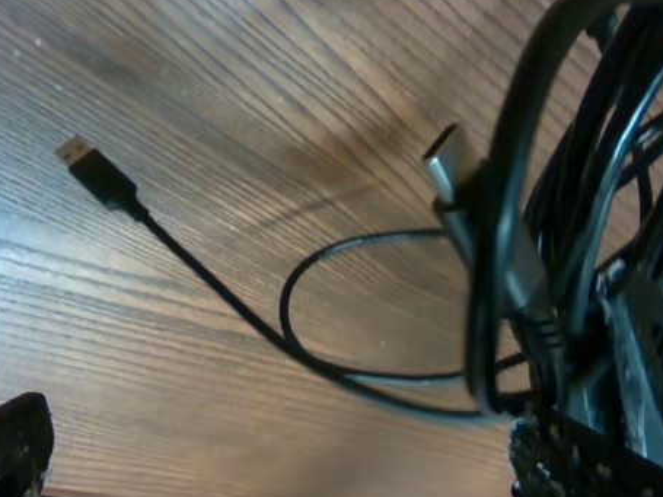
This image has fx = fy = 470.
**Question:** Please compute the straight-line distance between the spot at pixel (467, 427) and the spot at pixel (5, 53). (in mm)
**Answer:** 460

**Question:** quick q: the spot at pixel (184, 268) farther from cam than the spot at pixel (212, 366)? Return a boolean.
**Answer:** False

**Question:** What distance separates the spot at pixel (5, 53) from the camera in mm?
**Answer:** 191

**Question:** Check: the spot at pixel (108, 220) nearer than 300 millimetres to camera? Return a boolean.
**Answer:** True

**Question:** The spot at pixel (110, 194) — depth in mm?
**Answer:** 234

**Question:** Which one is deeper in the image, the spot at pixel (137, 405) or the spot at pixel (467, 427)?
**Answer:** spot at pixel (467, 427)

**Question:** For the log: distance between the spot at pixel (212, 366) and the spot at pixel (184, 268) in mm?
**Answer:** 82

